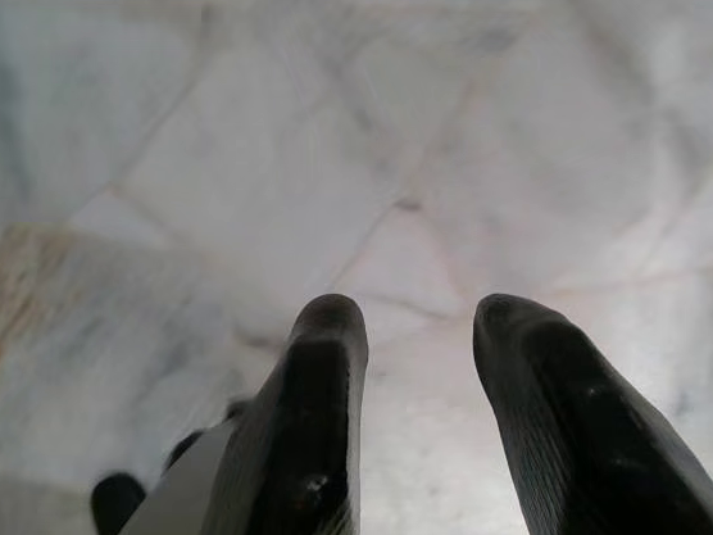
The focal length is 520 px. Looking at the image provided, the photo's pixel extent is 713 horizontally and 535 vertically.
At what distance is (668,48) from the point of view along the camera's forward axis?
0.827 metres

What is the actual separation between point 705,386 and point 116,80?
0.943 meters

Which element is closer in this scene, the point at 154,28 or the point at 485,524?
the point at 485,524

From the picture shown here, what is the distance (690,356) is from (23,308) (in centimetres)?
86.8

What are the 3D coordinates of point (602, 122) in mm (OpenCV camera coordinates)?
(368, -217, 769)

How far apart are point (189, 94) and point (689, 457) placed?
79.8cm

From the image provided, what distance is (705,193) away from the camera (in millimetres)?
713

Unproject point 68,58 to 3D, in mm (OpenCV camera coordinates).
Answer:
(-464, -337, 845)

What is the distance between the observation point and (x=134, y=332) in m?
0.679

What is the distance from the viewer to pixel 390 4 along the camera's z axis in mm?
756

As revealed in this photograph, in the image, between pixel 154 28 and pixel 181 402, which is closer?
pixel 181 402

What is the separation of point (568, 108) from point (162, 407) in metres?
0.712

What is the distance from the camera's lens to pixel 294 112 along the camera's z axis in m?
0.713

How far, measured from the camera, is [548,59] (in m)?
0.793

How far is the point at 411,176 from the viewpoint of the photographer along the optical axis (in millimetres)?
692

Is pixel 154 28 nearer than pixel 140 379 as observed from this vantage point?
No

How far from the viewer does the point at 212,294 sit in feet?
2.234

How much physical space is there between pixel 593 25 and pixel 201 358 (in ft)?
2.582

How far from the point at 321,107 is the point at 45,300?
1.479ft

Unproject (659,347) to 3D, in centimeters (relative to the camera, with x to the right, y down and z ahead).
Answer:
(38.4, 10.1, 64.4)

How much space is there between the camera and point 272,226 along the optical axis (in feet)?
2.261
